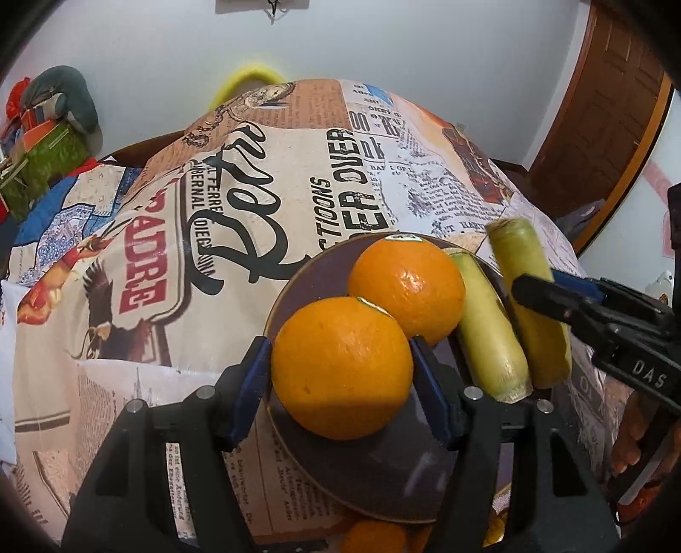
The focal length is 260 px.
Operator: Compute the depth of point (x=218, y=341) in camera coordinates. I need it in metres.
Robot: Around 0.137 metres.
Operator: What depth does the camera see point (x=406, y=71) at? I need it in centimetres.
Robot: Somewhere near 104.6 centimetres.
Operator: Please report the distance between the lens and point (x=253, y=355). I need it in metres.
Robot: 0.095 metres.
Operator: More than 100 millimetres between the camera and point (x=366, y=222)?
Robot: Yes
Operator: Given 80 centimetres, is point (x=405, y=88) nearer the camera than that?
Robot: No
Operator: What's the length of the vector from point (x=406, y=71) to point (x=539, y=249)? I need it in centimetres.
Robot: Straight line: 142.0 centimetres.
